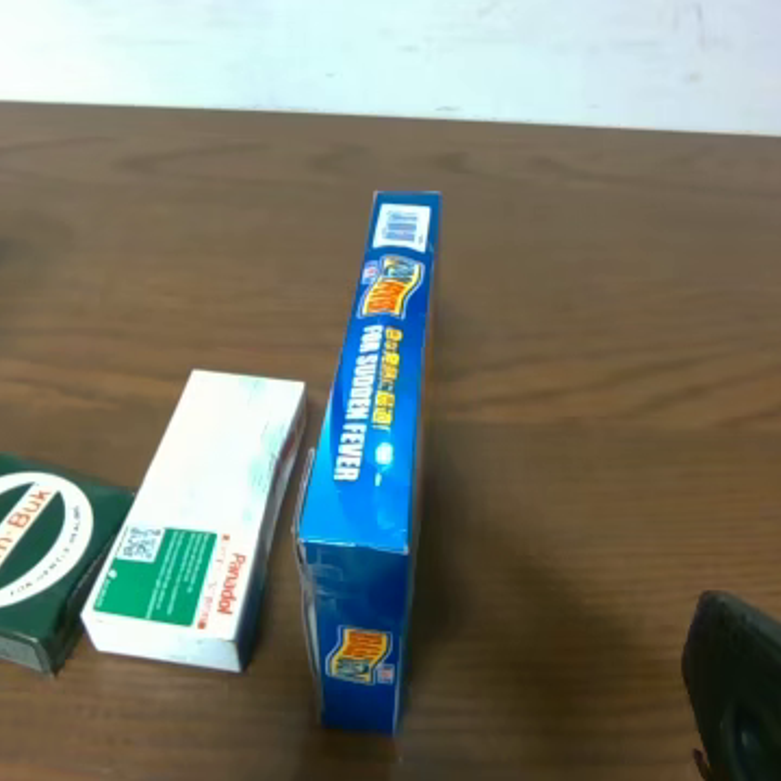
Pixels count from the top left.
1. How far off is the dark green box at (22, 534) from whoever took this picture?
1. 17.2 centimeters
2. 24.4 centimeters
2. 24.4 centimeters
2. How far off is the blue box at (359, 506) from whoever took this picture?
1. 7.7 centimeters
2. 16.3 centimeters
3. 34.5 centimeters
2. 16.3 centimeters
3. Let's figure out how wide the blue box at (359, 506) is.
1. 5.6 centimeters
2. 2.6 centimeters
2. 2.6 centimeters
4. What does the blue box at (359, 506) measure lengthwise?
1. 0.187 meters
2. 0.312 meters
1. 0.187 meters
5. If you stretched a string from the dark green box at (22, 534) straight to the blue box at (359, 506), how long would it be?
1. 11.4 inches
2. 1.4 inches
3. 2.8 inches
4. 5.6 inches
4. 5.6 inches
